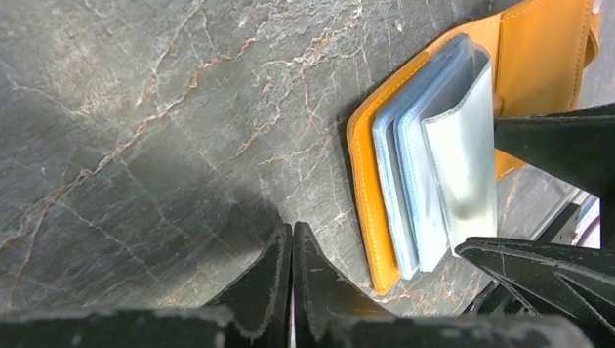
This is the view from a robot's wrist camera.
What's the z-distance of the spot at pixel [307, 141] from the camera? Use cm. 14.6 centimeters
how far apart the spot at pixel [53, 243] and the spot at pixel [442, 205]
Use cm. 15.0 centimeters
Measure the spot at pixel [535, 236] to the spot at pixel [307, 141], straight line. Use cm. 33.2 centimeters
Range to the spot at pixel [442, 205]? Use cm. 18.8 centimeters
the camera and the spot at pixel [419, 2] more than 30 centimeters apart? no
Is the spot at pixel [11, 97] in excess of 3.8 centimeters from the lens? yes
